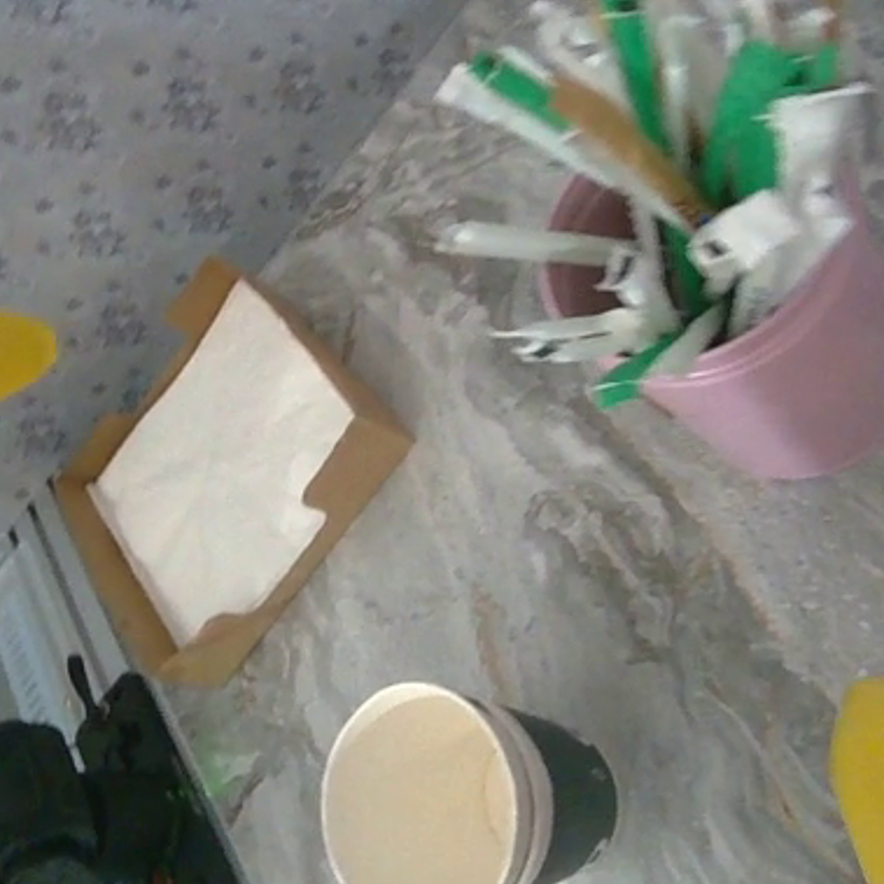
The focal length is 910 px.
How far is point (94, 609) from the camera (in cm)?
68.5
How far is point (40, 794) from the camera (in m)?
0.478
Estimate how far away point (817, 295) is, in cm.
28.7
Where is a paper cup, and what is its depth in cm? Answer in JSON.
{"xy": [462, 803], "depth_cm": 41.7}
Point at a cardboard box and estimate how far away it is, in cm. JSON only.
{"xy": [369, 451], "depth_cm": 53.1}
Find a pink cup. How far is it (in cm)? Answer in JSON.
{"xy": [805, 393], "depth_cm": 33.2}
